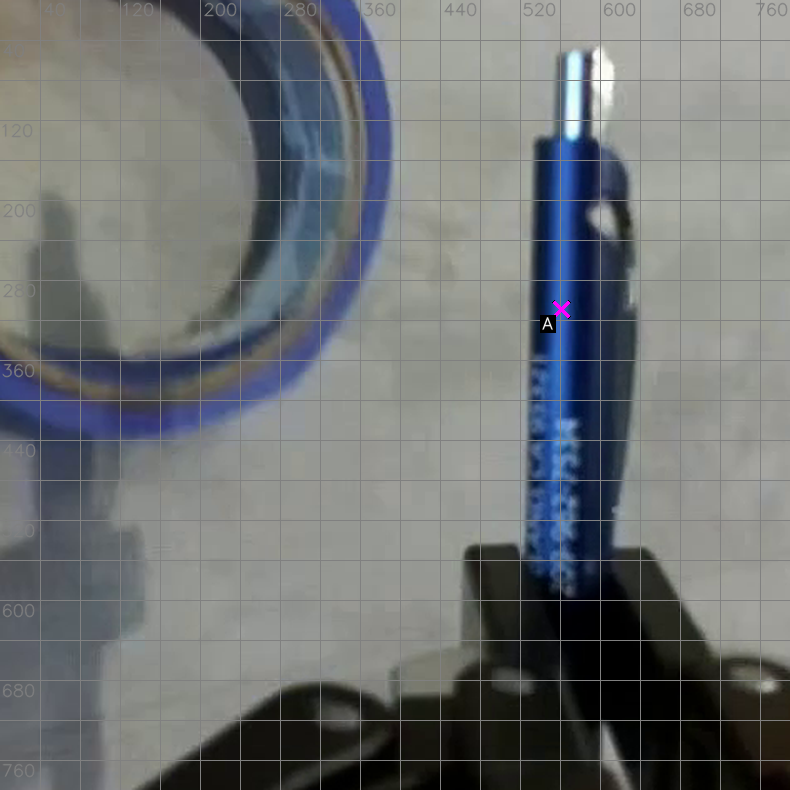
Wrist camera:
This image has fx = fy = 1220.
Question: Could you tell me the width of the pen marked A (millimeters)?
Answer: About 13 mm

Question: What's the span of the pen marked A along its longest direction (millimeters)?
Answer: About 66 mm

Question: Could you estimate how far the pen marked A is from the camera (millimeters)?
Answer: About 147 mm

